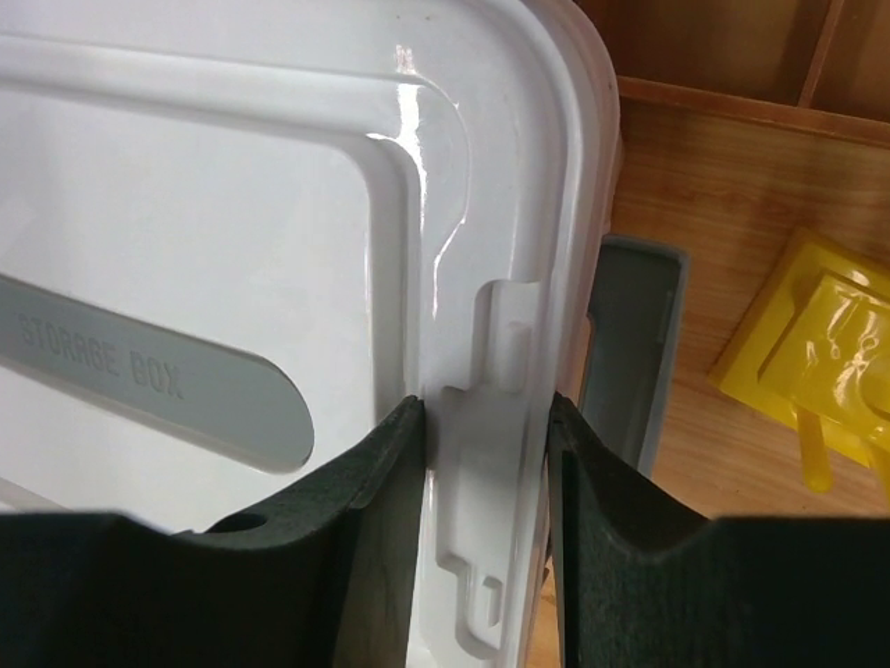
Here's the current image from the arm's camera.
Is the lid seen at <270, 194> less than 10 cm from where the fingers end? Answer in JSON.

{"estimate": true}

